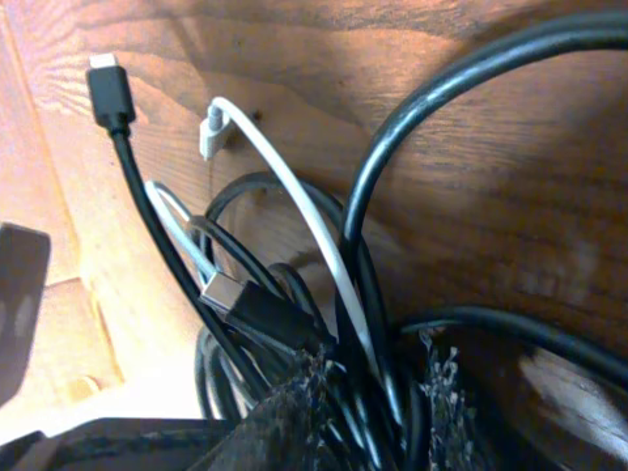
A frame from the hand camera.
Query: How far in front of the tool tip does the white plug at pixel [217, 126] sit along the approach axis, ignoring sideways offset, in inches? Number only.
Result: 2.8
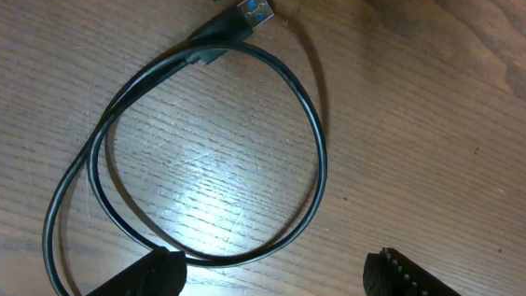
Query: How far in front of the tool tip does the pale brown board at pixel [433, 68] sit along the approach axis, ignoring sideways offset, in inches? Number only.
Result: 3.7
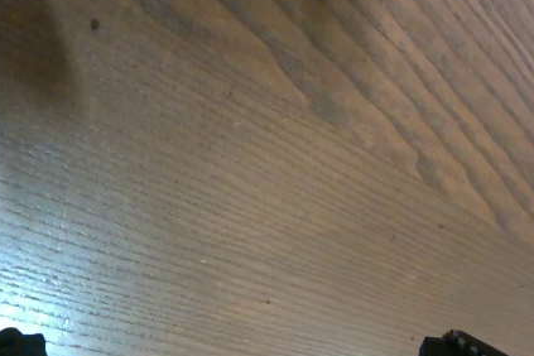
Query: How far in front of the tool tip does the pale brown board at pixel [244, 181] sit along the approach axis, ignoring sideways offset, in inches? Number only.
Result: 4.0
